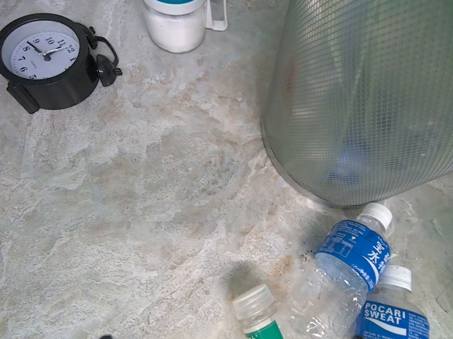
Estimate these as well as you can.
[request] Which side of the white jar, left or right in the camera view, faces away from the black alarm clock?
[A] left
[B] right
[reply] [B] right
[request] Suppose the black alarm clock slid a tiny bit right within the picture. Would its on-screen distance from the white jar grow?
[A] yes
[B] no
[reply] [B] no
